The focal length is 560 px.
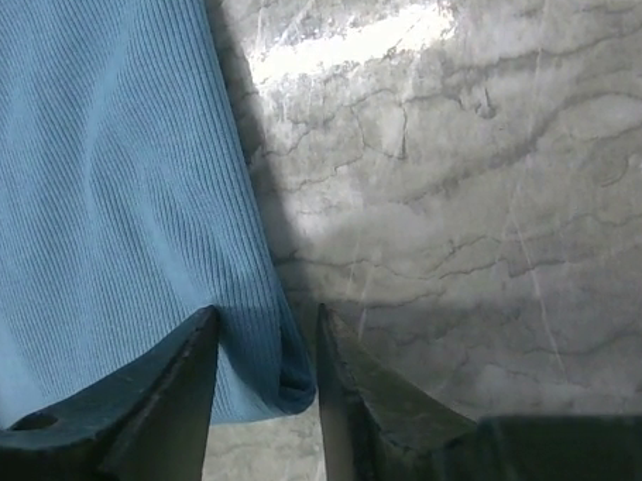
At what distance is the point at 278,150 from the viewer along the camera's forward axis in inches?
5.69

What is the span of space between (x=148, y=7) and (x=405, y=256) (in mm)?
90

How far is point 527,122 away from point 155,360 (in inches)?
3.51

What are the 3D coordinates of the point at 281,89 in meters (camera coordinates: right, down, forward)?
(-0.010, -0.038, 0.140)

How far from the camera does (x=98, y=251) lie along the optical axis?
0.554ft

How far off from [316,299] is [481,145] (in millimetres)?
58

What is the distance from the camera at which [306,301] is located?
0.152m

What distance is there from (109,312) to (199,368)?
0.068 meters

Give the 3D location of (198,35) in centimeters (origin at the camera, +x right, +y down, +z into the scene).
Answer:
(-3.1, -5.2, 14.0)

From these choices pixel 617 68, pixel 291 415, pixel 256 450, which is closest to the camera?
pixel 617 68

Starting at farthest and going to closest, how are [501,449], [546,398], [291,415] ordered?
[291,415], [546,398], [501,449]

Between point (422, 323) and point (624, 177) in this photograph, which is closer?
point (624, 177)

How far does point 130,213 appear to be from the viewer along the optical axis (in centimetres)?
16.1

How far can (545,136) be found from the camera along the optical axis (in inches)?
4.61

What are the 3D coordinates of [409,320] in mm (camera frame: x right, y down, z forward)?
(22, 20, 141)

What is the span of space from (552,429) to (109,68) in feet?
0.492

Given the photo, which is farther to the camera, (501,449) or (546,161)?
(546,161)

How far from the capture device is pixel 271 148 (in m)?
0.145

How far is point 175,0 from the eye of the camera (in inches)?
5.46

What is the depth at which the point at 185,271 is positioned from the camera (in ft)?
0.502

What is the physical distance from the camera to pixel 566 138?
11.6cm

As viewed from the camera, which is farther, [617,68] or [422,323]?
[422,323]

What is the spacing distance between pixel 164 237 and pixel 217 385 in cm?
4.5
